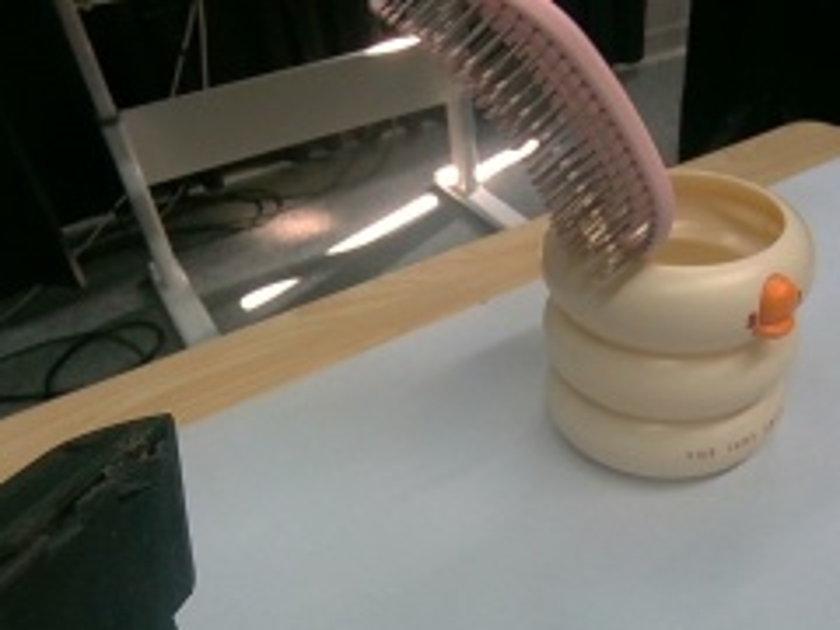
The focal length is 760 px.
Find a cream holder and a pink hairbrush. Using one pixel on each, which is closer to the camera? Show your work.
Cream holder: at (673, 337), depth: about 26.5 cm
Pink hairbrush: at (512, 47), depth: about 19.9 cm
Depths: 19.9 < 26.5
Closer to the camera: pink hairbrush
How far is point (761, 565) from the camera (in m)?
0.28
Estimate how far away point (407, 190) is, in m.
2.01
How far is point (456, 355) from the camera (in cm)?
39.6
